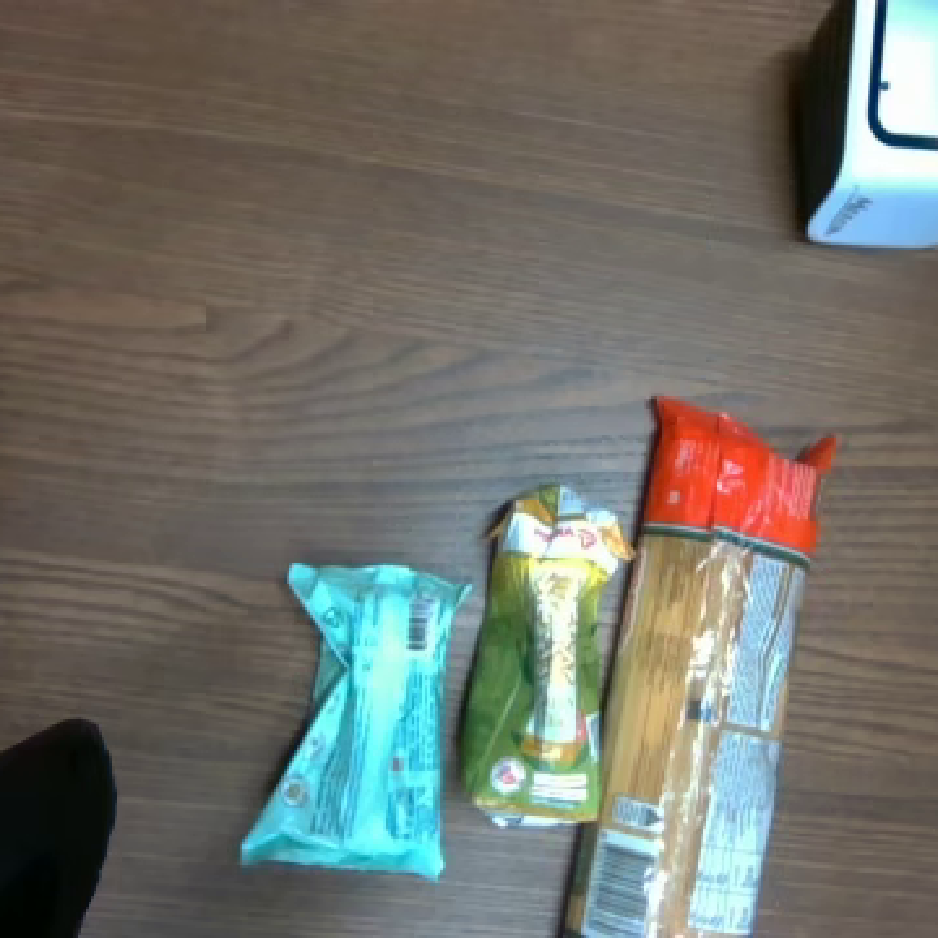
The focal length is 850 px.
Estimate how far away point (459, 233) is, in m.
0.430
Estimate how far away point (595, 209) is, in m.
0.445
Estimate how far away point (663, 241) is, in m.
0.448
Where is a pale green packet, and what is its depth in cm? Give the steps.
Location: (350, 816)
Edge pixels: (340, 867), (368, 569)
Apparent span = √((368 - 340)² + (867 - 569)²) = 299 px
Real span ≈ 12.1 cm
Depth = focal length × real span / apparent span = 850 × 12.1 / 299 = 34.4 cm
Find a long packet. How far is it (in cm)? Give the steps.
Location: (670, 868)
Edge pixels: (615, 666), (785, 696)
Apparent span = √((785 - 615)² + (696 - 666)²) = 173 px
Real span ≈ 7.6 cm
Depth = focal length × real span / apparent span = 850 × 7.6 / 173 = 37.3 cm
